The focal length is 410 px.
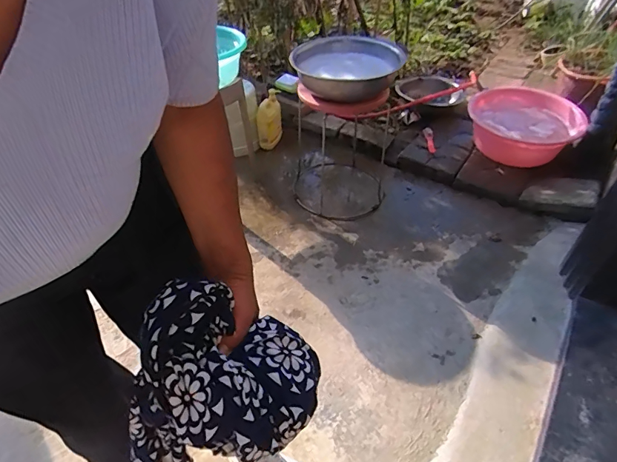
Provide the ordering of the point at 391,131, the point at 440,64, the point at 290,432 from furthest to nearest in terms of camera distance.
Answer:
the point at 440,64, the point at 391,131, the point at 290,432

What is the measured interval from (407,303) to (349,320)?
0.18 metres

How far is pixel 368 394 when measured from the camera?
3.494 ft

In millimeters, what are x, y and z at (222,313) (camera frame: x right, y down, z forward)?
(-89, 85, 426)

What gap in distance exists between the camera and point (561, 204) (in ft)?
4.97

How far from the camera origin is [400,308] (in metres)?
1.23

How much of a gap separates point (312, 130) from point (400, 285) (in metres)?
0.87

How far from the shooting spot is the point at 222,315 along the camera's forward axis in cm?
42.5

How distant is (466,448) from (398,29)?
198.1 centimetres

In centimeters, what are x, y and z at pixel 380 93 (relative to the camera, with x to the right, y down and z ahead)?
(22.2, -42.4, 128.1)

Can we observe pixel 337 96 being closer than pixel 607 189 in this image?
Yes

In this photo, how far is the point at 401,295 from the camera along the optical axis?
1254mm

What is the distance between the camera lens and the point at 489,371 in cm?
112.3

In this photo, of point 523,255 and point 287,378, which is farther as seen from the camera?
point 523,255

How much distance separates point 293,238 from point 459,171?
748 millimetres

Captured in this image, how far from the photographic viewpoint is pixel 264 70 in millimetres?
2178

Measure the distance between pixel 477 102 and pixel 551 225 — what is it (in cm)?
64.3

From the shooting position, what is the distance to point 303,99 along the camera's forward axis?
137.3cm

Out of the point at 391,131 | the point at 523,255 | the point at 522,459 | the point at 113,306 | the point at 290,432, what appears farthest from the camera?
the point at 391,131

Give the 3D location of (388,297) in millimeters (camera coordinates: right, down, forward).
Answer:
(241, 201, 1260)

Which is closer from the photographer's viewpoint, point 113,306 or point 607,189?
point 113,306

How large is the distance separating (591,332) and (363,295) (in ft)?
2.00

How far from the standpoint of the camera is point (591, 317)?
3.803ft
